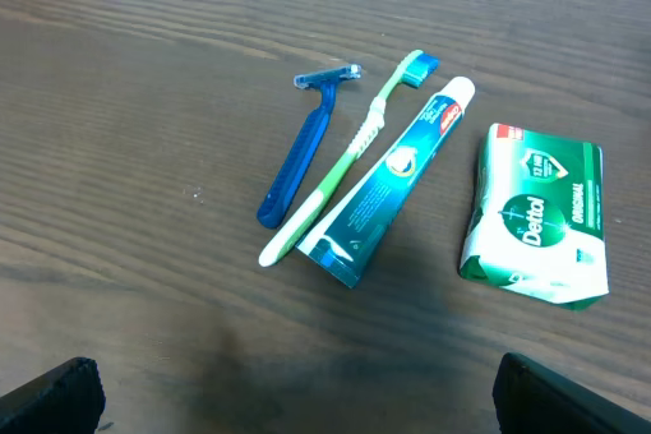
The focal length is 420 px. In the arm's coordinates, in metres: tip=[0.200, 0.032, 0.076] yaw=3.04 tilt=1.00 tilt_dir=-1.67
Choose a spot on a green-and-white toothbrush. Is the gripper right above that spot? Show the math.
Green-and-white toothbrush: at (419, 64)
Where the gripper would land: (284, 424)
Offset right in the picture ≈ 0.085 m
Offset up in the picture ≈ 0.212 m
Picture right, in the arm's axes = (cos(yaw), sin(yaw)) = (cos(3.04), sin(3.04)) = (-0.995, 0.101)
Picture up, in the arm's axes = (-sin(yaw), cos(yaw)) = (-0.101, -0.995)
Move = offset right × picture right + offset up × picture up = 0.085 × (-0.995, 0.101) + 0.212 × (-0.101, -0.995) = (-0.106, -0.202) m
New position = tip + move = (0.200, 0.032) + (-0.106, -0.202) = (0.094, -0.170) m
Length of the move = √((-0.106)² + (-0.202)²) = 0.228 m
Lined up (within 0.02 m)? 0.228 ≥ 0.02, so no
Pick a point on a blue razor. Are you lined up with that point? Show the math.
Blue razor: at (323, 81)
Where the gripper would land: (284, 424)
Offset right in the picture ≈ 0.023 m
Offset up in the picture ≈ 0.202 m
Picture right, in the arm's axes = (cos(yaw), sin(yaw)) = (cos(3.04), sin(3.04)) = (-0.995, 0.101)
Picture up, in the arm's axes = (-sin(yaw), cos(yaw)) = (-0.101, -0.995)
Move = offset right × picture right + offset up × picture up = 0.023 × (-0.995, 0.101) + 0.202 × (-0.101, -0.995) = (-0.043, -0.199) m
New position = tip + move = (0.200, 0.032) + (-0.043, -0.199) = (0.157, -0.167) m
Length of the move = √((-0.043)² + (-0.199)²) = 0.204 m
Lined up (within 0.02 m)? 0.204 ≥ 0.02, so no
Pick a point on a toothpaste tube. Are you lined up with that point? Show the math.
Toothpaste tube: at (340, 243)
Where the gripper would land: (284, 424)
Offset right in the picture ≈ 0.026 m
Offset up in the picture ≈ 0.078 m
Picture right, in the arm's axes = (cos(yaw), sin(yaw)) = (cos(3.04), sin(3.04)) = (-0.995, 0.101)
Picture up, in the arm's axes = (-sin(yaw), cos(yaw)) = (-0.101, -0.995)
Move = offset right × picture right + offset up × picture up = 0.026 × (-0.995, 0.101) + 0.078 × (-0.101, -0.995) = (-0.034, -0.075) m
New position = tip + move = (0.200, 0.032) + (-0.034, -0.075) = (0.166, -0.043) m
Length of the move = √((-0.034)² + (-0.075)²) = 0.082 m
Lined up (within 0.02 m)? 0.082 ≥ 0.02, so no
